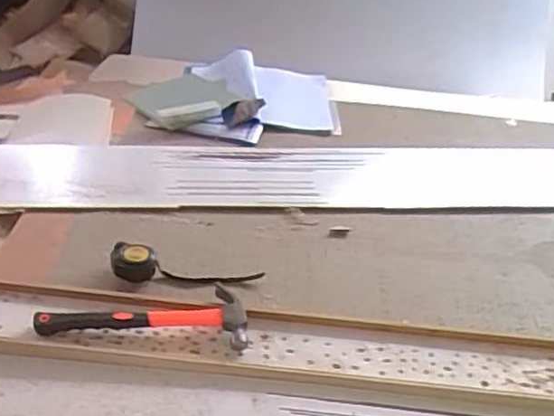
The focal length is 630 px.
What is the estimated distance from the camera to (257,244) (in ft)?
3.29

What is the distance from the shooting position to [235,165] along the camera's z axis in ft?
3.83

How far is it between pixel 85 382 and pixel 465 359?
470mm

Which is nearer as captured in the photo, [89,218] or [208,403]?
[208,403]

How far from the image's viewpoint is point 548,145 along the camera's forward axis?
122.2cm

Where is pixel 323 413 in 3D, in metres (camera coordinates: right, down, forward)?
(0.054, 0.238, 0.712)

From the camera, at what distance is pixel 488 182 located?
1150 millimetres

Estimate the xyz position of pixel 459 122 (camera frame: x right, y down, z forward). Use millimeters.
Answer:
(380, -176, 1346)

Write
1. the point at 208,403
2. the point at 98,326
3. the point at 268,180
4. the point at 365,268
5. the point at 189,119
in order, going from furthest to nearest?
the point at 189,119
the point at 268,180
the point at 365,268
the point at 98,326
the point at 208,403

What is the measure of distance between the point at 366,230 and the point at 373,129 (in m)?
0.30

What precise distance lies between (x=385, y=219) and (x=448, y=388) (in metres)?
0.38

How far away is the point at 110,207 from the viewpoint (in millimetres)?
1033

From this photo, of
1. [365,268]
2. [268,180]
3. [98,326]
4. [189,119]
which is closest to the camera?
[98,326]

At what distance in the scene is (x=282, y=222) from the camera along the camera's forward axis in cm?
104.6

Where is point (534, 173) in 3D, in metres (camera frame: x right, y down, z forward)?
(0.465, -0.061, 1.163)

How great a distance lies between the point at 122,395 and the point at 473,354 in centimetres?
43.8

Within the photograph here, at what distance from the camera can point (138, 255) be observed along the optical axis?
885 mm

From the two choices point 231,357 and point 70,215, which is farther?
point 70,215

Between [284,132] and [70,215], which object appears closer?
[70,215]

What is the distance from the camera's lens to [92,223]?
1003 mm

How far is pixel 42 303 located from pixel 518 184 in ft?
2.72

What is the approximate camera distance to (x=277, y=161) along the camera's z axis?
1192 millimetres

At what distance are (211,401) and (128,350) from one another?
126mm
